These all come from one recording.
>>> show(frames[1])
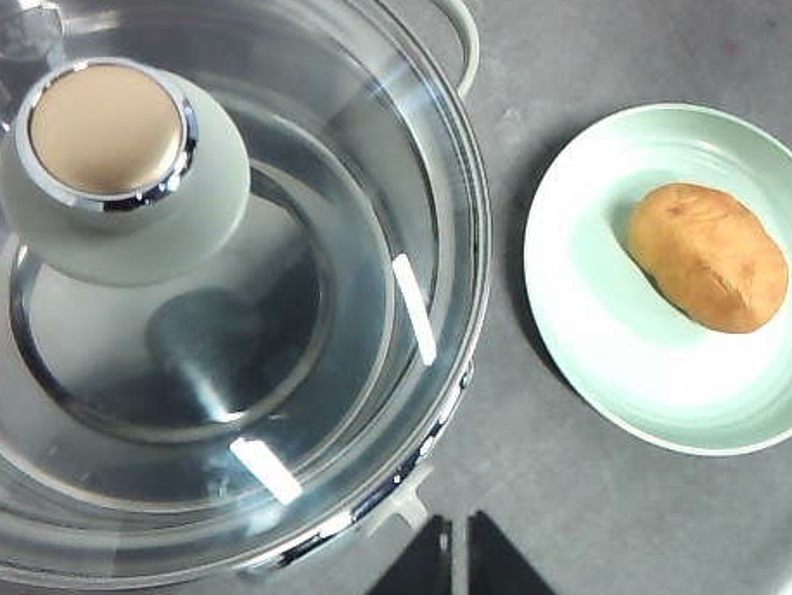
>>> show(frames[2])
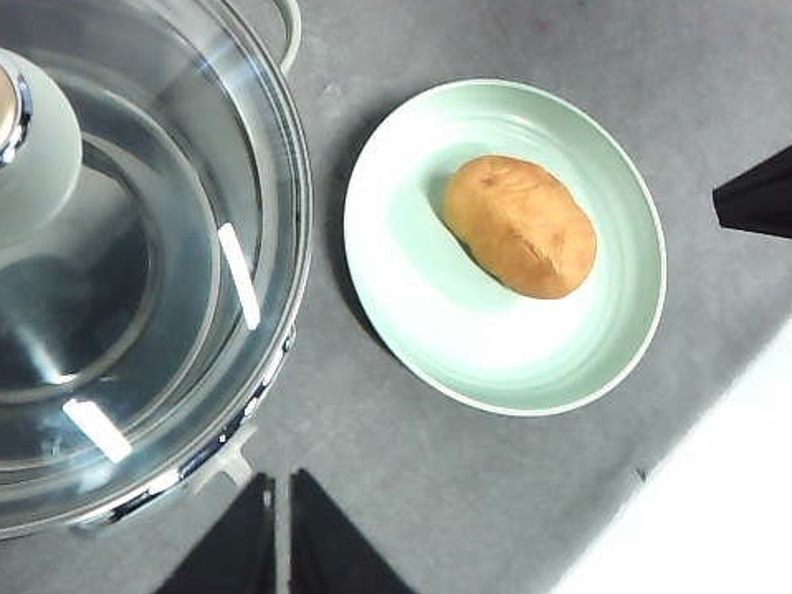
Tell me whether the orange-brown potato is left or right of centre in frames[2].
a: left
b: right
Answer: b: right
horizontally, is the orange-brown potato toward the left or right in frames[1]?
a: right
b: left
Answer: a: right
